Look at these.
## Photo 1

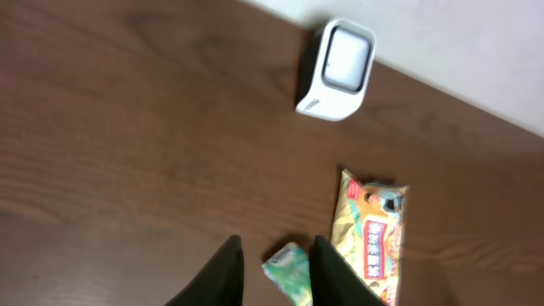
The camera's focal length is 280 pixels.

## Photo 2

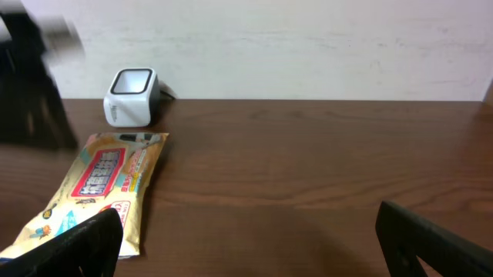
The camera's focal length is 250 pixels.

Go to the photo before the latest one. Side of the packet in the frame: right.
